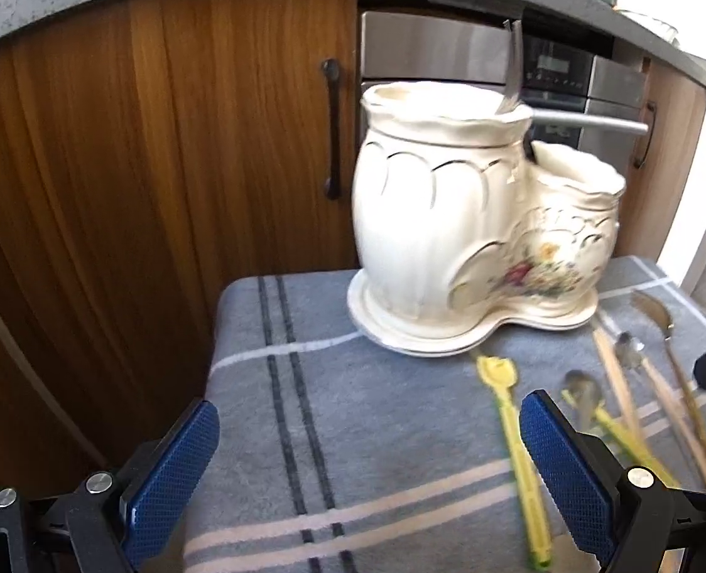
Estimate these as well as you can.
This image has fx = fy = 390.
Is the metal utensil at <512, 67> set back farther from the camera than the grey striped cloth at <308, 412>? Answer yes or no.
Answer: No.
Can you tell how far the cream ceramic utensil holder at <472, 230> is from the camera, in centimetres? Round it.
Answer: ~17 centimetres.
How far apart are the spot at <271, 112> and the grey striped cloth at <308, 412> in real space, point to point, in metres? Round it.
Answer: ~0.28 metres.
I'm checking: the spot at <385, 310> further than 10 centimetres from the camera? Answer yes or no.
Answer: Yes.
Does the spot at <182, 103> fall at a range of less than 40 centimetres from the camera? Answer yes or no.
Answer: Yes.
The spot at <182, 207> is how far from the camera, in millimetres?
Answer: ~363 millimetres.
